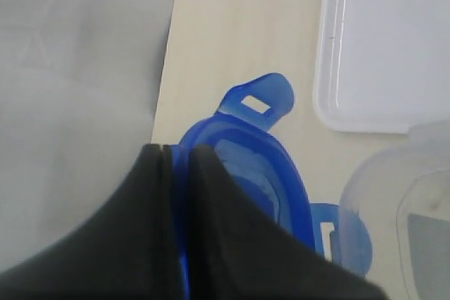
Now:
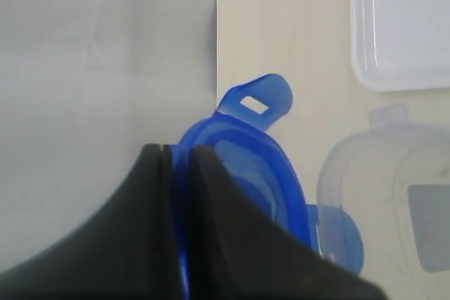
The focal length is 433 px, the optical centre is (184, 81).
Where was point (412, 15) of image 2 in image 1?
[378, 63]
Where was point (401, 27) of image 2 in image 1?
[367, 73]
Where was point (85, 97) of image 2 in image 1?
[17, 93]
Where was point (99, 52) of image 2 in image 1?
[42, 48]
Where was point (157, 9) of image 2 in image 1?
[111, 17]
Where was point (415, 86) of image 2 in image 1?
[376, 129]
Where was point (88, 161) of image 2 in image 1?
[6, 166]
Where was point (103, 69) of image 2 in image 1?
[43, 67]
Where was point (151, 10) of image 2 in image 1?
[104, 16]
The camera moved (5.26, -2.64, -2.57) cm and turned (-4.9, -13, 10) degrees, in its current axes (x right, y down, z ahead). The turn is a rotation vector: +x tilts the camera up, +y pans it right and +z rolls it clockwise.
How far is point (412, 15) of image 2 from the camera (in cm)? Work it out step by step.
In image 1: (378, 63)
Lens distortion: small
Corrected for the turn = (378, 63) rotated by (4.9, 13, -10) degrees = (504, -28)
Parallax in x = 504 - 412 = 92 px
Pixels from centre = 504 - 184 = 320 px
Depth = (focal length · move right - pixels from centre · move ahead) / parallax = (433 · 5.26 - 320 · (-2.57)) / 92 = (2277.58 - (-822.4)) / 92 = 3099.98 / 92 = 33.7 cm
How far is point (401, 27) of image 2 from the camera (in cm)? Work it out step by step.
In image 1: (367, 73)
Lens distortion: small
Corrected for the turn = (367, 73) rotated by (4.9, 13, -10) degrees = (491, -14)
Parallax in x = 491 - 401 = 90 px
Pixels from centre = 491 - 184 = 307 px
Depth = (focal length · move right - pixels from centre · move ahead) / parallax = (433 · 5.26 - 307 · (-2.57)) / 90 = (2277.58 - (-788.99)) / 90 = 3066.57 / 90 = 34.1 cm
